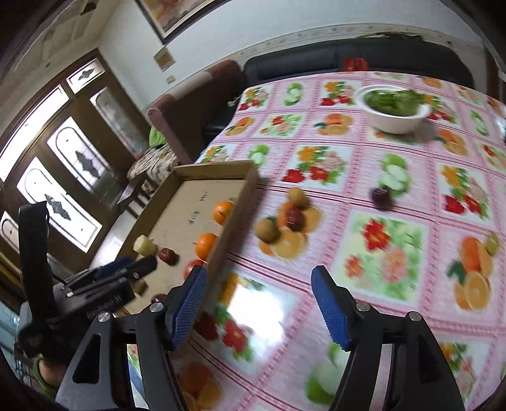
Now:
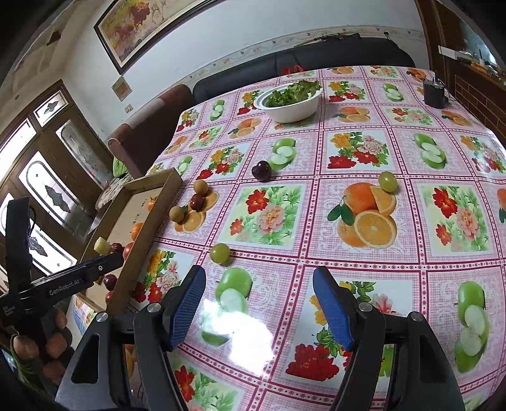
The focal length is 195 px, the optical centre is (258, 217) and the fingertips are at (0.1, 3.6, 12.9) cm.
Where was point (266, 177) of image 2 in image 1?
[384, 204]
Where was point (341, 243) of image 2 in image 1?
[454, 304]
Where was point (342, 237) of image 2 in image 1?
[455, 298]
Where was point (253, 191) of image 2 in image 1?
[369, 220]
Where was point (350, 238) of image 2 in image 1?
[460, 300]
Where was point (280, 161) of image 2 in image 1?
[394, 185]
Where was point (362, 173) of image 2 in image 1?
[472, 225]
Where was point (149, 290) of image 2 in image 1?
[224, 329]
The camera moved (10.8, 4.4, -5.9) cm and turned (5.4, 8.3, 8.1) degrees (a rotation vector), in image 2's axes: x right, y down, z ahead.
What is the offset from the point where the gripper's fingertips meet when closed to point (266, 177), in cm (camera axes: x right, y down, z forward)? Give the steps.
Match in image 1: (384, 204)
Lens distortion: too large to triangulate
Estimated depth: about 27.4 cm
Right of the camera: about 1.2 cm
Down from the camera: about -5.8 cm
From the fingertips = (right, down, depth) - fingertips = (1.2, -5.8, 27.4) - (0.1, 3.6, 12.9) = (1.1, -9.4, 14.5) cm
Would the fingertips close on that exact spot? no
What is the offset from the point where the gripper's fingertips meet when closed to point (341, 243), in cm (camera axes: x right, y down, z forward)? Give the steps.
Match in image 1: (454, 304)
Lens distortion: too large to triangulate
Estimated depth: about 18.0 cm
Right of the camera: about 8.3 cm
Down from the camera: about 2.6 cm
From the fingertips = (right, down, depth) - fingertips = (8.3, 2.6, 18.0) - (0.1, 3.6, 12.9) = (8.2, -1.0, 5.1) cm
Would the fingertips close on that exact spot? no
